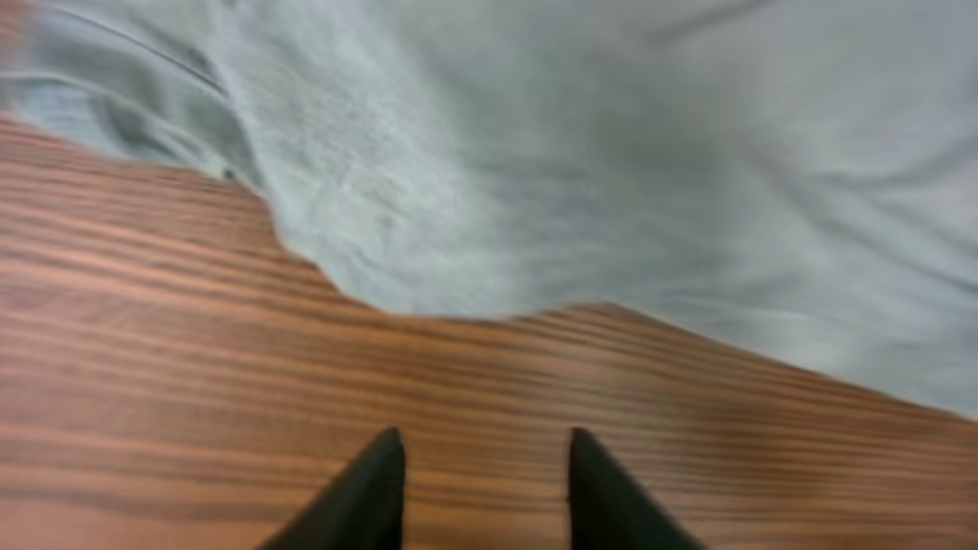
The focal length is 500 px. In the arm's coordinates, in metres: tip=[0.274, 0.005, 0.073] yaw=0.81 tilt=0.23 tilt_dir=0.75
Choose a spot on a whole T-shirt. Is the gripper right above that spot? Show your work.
Whole T-shirt: at (683, 159)
Where the gripper would land: (437, 290)
Error right in the picture ~ 0.089 m
Error up in the picture ~ 0.033 m
Picture right, in the arm's axes = (cos(yaw), sin(yaw)) = (cos(0.81), sin(0.81)) = (0.689, 0.724)
Picture up, in the arm's axes = (-sin(yaw), cos(yaw)) = (-0.724, 0.689)
Move = error right * picture right + error up * picture up = 0.089 * (0.689, 0.724) + 0.033 * (-0.724, 0.689) = (0.037, 0.087) m
Goal = tip + move = (0.274, 0.005) + (0.037, 0.087) = (0.311, 0.092) m
Distance to move = sqrt(0.037**2 + 0.087**2) = 0.095 m
Lined up (within 0.02 m)? 0.095 >= 0.02, so no
